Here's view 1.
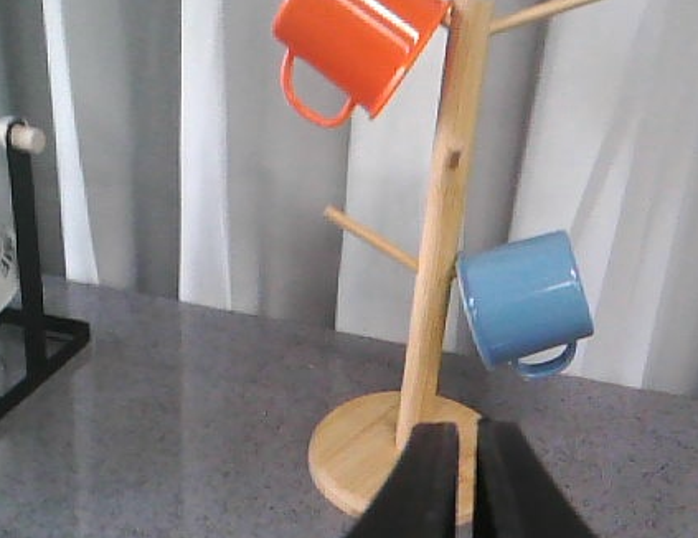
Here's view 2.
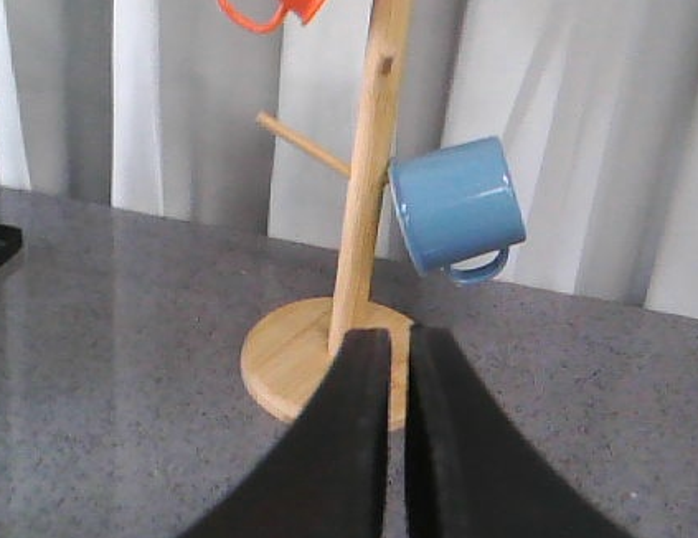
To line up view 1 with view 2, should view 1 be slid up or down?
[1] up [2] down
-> [1] up
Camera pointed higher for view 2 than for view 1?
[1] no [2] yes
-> [1] no
